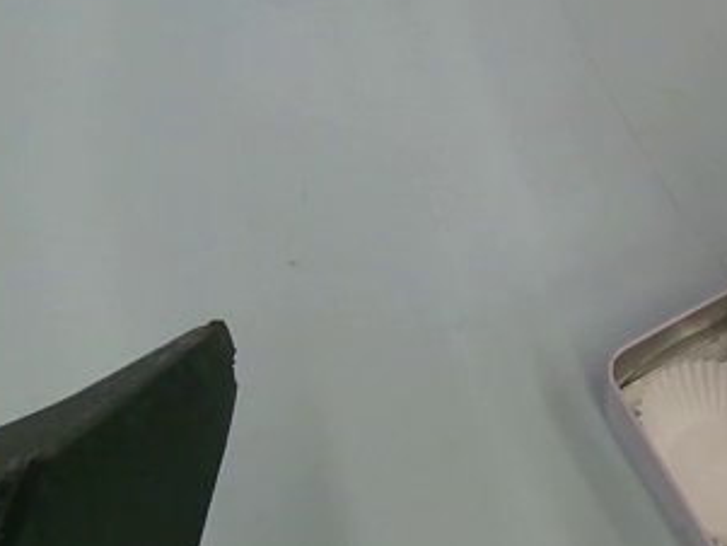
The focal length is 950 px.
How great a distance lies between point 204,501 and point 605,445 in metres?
0.262

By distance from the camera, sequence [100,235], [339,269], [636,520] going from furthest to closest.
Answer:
[100,235], [339,269], [636,520]

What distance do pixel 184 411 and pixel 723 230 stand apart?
0.327 meters

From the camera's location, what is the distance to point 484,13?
48.7 cm

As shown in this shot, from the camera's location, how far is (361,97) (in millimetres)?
477

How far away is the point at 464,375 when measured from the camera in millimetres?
399

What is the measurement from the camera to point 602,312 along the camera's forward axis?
0.399 metres

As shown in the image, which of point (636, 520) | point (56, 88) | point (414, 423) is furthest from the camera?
point (56, 88)

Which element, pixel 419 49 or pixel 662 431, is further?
pixel 419 49

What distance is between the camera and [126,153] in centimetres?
49.0

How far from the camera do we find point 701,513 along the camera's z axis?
344 millimetres

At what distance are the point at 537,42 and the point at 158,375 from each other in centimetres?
38.5

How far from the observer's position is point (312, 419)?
406 millimetres

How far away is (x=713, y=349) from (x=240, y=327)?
8.06 inches

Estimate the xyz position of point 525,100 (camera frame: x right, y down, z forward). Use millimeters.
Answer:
(80, -85, 457)

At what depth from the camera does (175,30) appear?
522 mm

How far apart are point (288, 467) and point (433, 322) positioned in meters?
0.085

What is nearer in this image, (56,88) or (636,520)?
(636,520)

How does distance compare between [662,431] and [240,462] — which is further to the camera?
[240,462]

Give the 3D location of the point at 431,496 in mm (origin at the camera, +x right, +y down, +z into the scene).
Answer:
(28, 89, 380)

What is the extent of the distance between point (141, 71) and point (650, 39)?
0.870 feet

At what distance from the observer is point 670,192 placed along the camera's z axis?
417mm

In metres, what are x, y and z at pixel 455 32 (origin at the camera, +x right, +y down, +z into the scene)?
(0.048, -0.125, 0.484)
